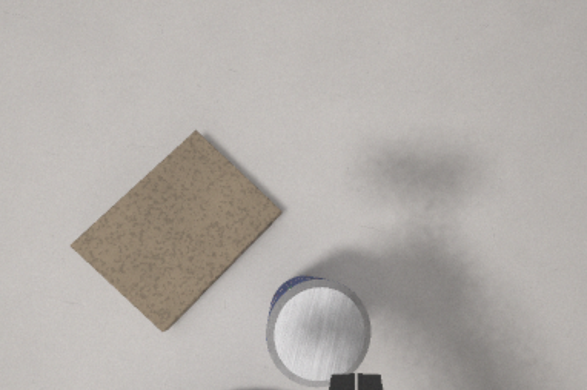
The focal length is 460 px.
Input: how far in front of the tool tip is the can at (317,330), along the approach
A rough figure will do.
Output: approx. 9 centimetres
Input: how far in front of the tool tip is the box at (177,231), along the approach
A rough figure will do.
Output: approx. 20 centimetres
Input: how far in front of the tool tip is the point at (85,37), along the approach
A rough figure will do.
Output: approx. 25 centimetres
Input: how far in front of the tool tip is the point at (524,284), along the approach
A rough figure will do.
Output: approx. 25 centimetres
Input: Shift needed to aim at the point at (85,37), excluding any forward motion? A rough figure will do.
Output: 21 centimetres to the left / 14 centimetres up
